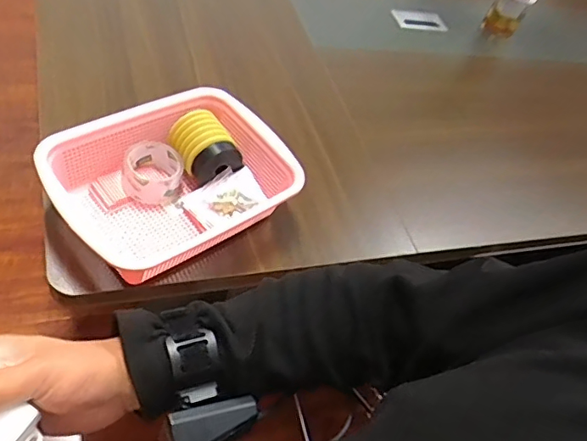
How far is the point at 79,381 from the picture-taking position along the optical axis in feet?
1.147

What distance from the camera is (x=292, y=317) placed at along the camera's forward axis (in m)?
0.408

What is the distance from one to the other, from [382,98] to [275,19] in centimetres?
31.0

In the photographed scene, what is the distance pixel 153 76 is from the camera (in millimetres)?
1037

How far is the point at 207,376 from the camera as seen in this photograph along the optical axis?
0.396m

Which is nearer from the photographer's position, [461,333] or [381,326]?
[461,333]

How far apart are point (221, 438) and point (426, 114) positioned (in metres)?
0.927

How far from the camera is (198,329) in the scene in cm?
40.1

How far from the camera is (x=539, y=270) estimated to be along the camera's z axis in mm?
319

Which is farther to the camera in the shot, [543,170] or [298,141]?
[543,170]

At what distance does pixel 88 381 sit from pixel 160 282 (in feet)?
1.352

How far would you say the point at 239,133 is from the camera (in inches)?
35.02

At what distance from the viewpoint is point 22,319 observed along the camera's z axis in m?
1.361

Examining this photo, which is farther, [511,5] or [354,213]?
[511,5]

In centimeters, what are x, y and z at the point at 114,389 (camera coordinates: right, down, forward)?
(-12.3, 11.7, 37.2)

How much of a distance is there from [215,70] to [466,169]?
23.85 inches

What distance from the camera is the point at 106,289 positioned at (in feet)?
2.503

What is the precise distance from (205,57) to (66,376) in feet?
2.916

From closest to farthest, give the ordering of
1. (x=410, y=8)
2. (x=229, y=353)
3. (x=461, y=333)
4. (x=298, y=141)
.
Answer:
(x=461, y=333) → (x=229, y=353) → (x=298, y=141) → (x=410, y=8)

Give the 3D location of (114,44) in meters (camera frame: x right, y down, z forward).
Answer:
(-0.347, -0.342, 1.046)

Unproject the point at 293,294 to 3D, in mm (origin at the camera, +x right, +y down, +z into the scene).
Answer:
(0, 58, 421)

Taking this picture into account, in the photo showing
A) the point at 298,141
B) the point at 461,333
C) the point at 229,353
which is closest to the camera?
the point at 461,333

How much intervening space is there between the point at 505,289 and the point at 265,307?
0.176 m
